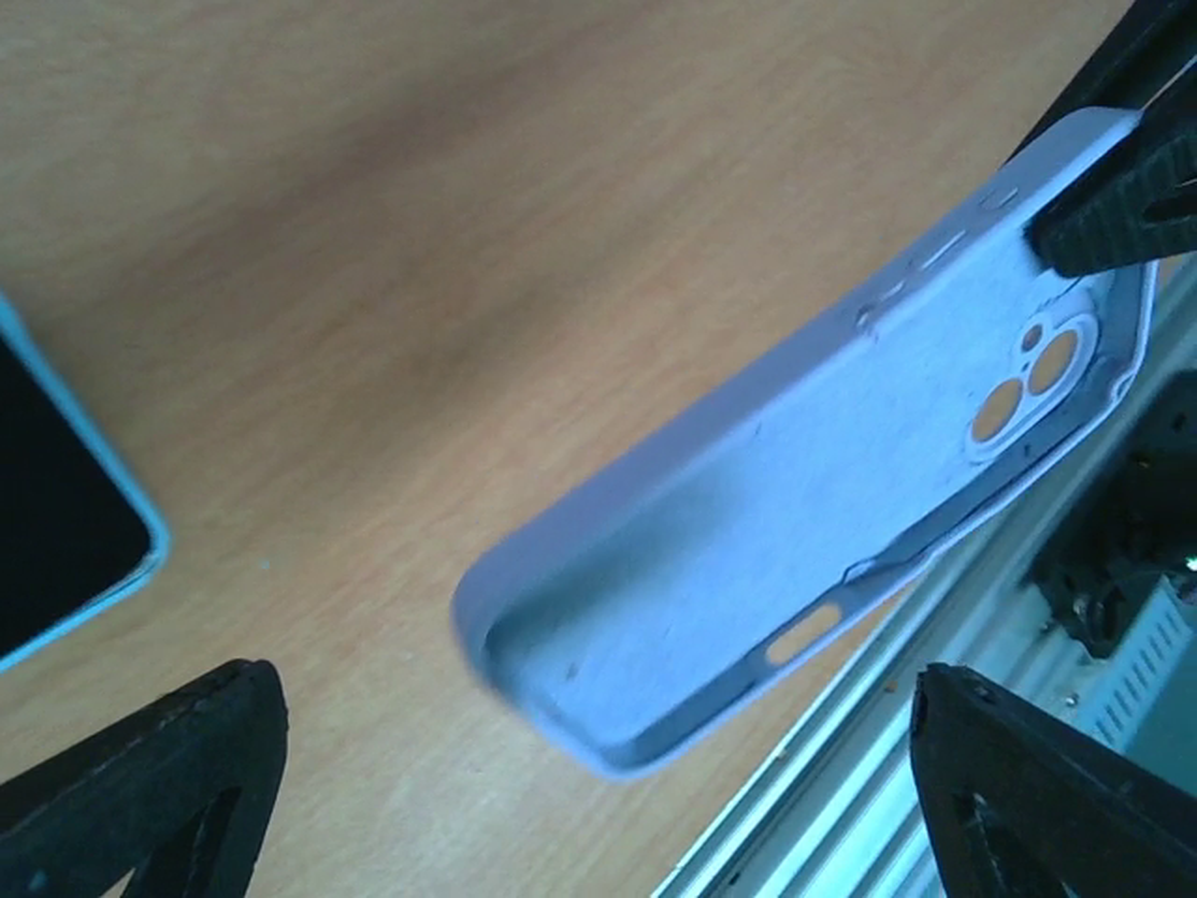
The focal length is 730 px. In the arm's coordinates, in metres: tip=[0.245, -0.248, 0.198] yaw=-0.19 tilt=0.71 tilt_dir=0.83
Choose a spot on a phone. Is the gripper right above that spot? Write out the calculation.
Phone: pixel (85, 541)
Going straight down, the gripper lands at: (522, 665)
Gap right in the image ≈ -0.095 m
Gap up in the image ≈ 0.021 m
Image right, in the arm's axes = (cos(yaw), sin(yaw)) = (cos(-0.19), sin(-0.19)) = (0.982, -0.189)
Image up, in the arm's axes = (-sin(yaw), cos(yaw)) = (0.189, 0.982)
Move = gap right × image right + gap up × image up = -0.095 × (0.982, -0.189) + 0.021 × (0.189, 0.982) = (-0.089, 0.039) m
New position = tip + move = (0.245, -0.248) + (-0.089, 0.039) = (0.156, -0.209) m
Length of the move = √((-0.089)² + 0.039²) = 0.097 m
Lined up (within 0.02 m)? 0.097 ≥ 0.02, so no
